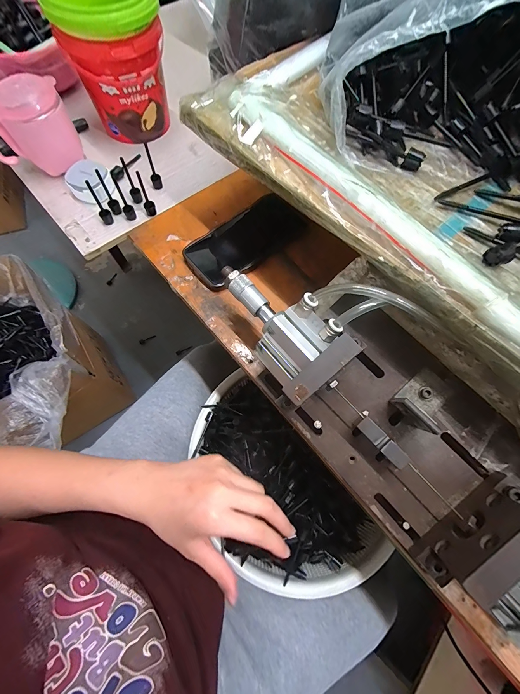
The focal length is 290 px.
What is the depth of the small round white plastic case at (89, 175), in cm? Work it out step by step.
Endpoints: (65, 182), (113, 182)
Physical size ≈ 6.9 cm
Apparent size = 113 - 65 = 48 px
Distance = focal length · physical size / apparent size = 290 · 6.9 / 48 = 41.7 cm
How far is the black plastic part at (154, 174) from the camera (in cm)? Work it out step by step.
Endpoints: (144, 144), (159, 190)
Physical size ≈ 6.9 cm
Apparent size = √((159 - 144)² + (190 - 144)²) = 48 px
Distance = focal length · physical size / apparent size = 290 · 6.9 / 48 = 41.7 cm
